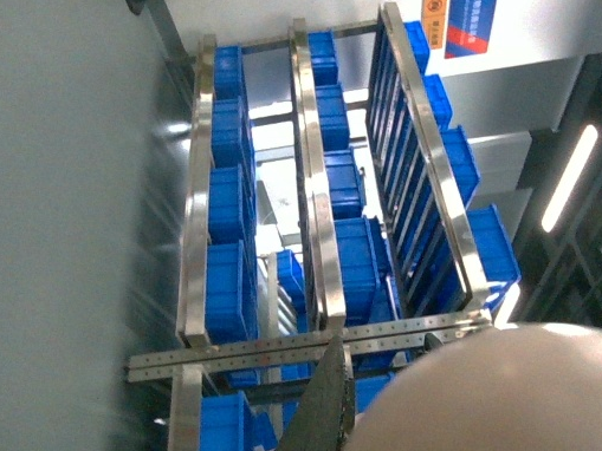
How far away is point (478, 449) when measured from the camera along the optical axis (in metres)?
0.062

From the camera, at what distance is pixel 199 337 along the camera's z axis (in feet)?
6.010

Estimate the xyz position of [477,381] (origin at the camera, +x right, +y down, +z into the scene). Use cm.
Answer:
(2.7, 2.4, 7.1)

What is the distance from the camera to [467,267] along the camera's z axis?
5.903 feet

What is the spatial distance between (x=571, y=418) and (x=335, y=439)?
0.117ft

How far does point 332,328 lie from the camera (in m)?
1.825

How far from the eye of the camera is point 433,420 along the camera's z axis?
69mm

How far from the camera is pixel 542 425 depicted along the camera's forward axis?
62 millimetres

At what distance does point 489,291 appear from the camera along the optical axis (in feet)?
5.701

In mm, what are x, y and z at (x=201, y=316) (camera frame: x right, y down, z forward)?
(-379, 352, 1834)

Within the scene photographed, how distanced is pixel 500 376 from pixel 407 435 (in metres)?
0.017

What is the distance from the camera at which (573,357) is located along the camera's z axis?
0.224 ft

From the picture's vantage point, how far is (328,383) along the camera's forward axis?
89 millimetres

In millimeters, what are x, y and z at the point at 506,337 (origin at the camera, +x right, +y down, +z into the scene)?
(34, 18, 75)
